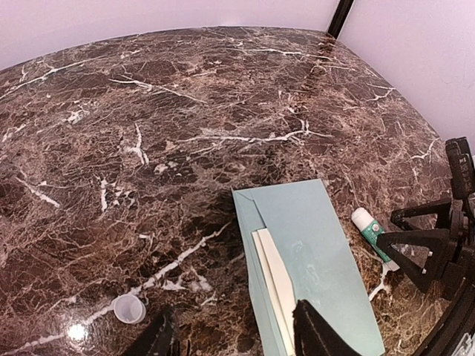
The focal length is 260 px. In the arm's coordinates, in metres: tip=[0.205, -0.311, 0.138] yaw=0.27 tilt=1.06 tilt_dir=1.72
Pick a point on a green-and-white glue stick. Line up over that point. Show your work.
Green-and-white glue stick: at (367, 224)
Where the gripper would land: (207, 327)
Offset right in the picture ≈ 0.176 m
Offset up in the picture ≈ 0.099 m
Picture right, in the arm's axes = (cos(yaw), sin(yaw)) = (cos(0.27), sin(0.27)) = (0.964, 0.267)
Picture up, in the arm's axes = (-sin(yaw), cos(yaw)) = (-0.267, 0.964)
Move = offset right · picture right + offset up · picture up = 0.176 · (0.964, 0.267) + 0.099 · (-0.267, 0.964) = (0.143, 0.142) m
Target = tip + move = (0.205, -0.311) + (0.143, 0.142) = (0.348, -0.169) m
Length of the move = √(0.143² + 0.142²) = 0.202 m
Lined up before moving (within 0.02 m)? 0.202 ≥ 0.02, so no
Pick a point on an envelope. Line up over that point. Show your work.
Envelope: at (295, 211)
Where the gripper would land: (207, 327)
Offset right in the picture ≈ 0.091 m
Offset up in the picture ≈ 0.117 m
Picture right, in the arm's axes = (cos(yaw), sin(yaw)) = (cos(0.27), sin(0.27)) = (0.964, 0.267)
Picture up, in the arm's axes = (-sin(yaw), cos(yaw)) = (-0.267, 0.964)
Move = offset right · picture right + offset up · picture up = 0.091 · (0.964, 0.267) + 0.117 · (-0.267, 0.964) = (0.056, 0.137) m
Target = tip + move = (0.205, -0.311) + (0.056, 0.137) = (0.261, -0.174) m
Length of the move = √(0.056² + 0.137²) = 0.148 m
Lined up before moving (within 0.02 m)? 0.148 ≥ 0.02, so no
